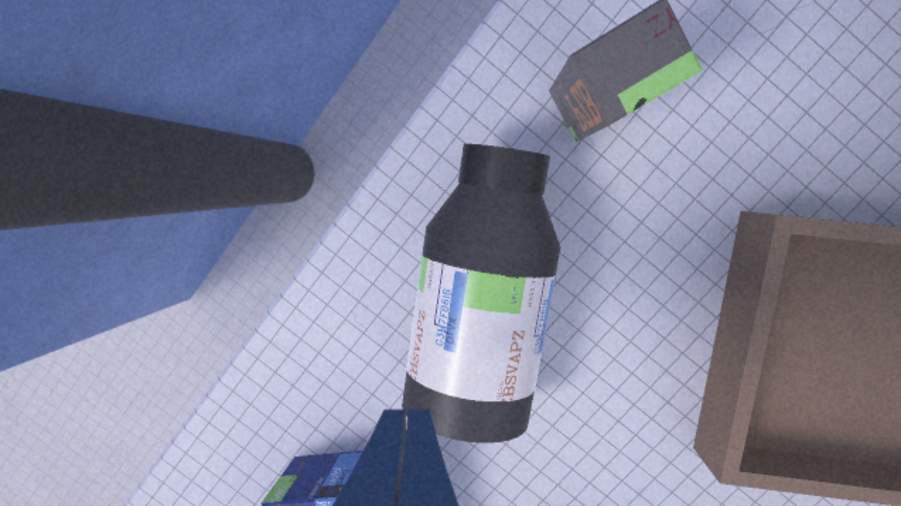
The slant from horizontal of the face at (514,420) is 46°.
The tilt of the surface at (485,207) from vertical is 58°.
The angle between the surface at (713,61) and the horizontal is 0°.
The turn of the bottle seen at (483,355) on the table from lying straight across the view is 82°.
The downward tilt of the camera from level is 82°.
